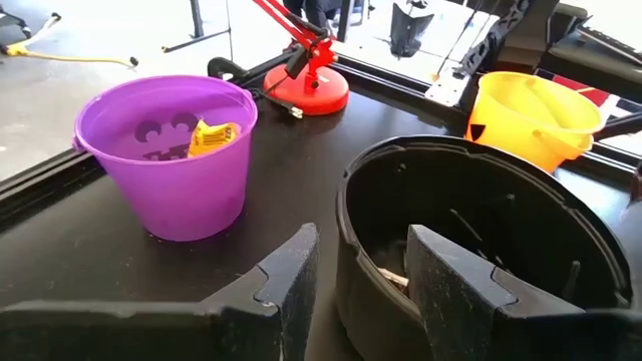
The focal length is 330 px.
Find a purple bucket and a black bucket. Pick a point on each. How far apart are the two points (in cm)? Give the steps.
Purple bucket: at (184, 192), depth ≈ 26.6 cm
Black bucket: at (444, 184), depth ≈ 28.5 cm
Offset in the image plane ≈ 22.1 cm
Depth offset = 28.5 - 26.6 = 1.9 cm
Straight-line distance = √(offset in the image plane² + depth offset²) = √(22.1² + 1.9²) = 22.2 cm
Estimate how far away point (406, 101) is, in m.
0.587
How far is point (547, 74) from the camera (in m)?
0.802
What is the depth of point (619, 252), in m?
0.194
